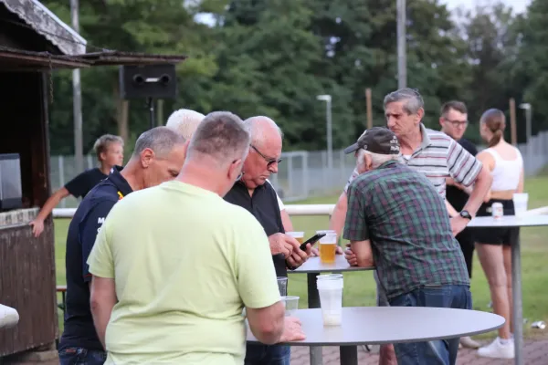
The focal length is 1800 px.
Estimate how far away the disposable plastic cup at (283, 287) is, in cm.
720.7
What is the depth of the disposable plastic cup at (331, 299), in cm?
691.4
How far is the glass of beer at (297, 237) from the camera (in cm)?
985.8
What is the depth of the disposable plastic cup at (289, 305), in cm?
700.9
